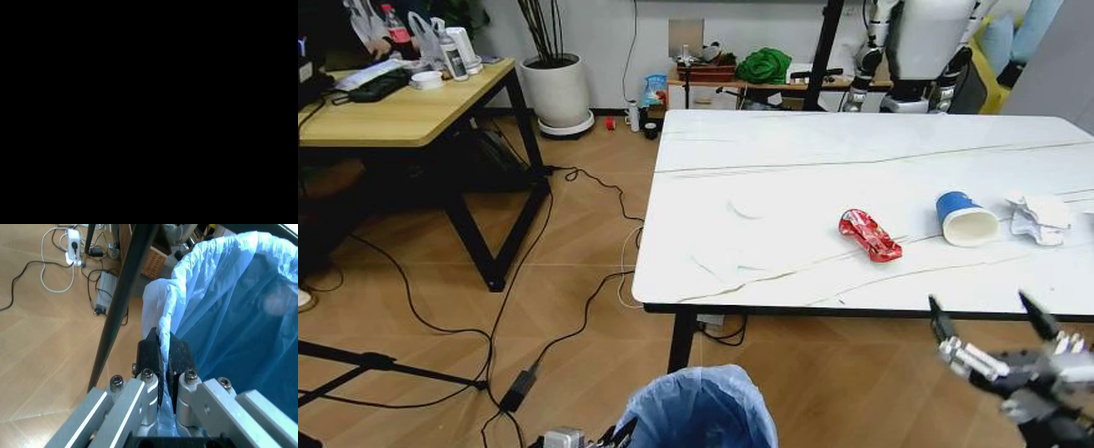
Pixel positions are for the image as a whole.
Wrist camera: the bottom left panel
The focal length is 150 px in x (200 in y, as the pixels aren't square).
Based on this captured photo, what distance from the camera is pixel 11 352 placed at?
68.7 centimetres

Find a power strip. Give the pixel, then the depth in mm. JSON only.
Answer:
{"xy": [73, 237], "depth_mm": 974}

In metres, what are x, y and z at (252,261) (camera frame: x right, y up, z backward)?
(0.107, 0.057, -0.154)

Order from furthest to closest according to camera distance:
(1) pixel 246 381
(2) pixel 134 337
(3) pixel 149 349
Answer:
(2) pixel 134 337, (1) pixel 246 381, (3) pixel 149 349

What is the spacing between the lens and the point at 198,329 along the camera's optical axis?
200 mm

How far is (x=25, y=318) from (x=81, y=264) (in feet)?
1.579

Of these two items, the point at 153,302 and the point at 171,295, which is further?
the point at 153,302

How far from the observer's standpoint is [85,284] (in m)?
1.039

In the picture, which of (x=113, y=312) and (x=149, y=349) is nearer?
(x=149, y=349)

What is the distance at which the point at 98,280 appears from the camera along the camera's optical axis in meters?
1.099

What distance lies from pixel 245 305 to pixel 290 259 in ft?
0.161

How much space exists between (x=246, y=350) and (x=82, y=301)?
960 millimetres

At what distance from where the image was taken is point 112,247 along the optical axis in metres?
1.220

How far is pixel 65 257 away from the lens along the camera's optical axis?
106.5 cm

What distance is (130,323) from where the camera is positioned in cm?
105.2

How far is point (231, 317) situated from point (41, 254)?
1208 mm

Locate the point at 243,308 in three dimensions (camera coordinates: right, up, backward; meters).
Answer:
(0.117, 0.026, -0.184)

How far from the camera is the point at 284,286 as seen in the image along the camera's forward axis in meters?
0.160
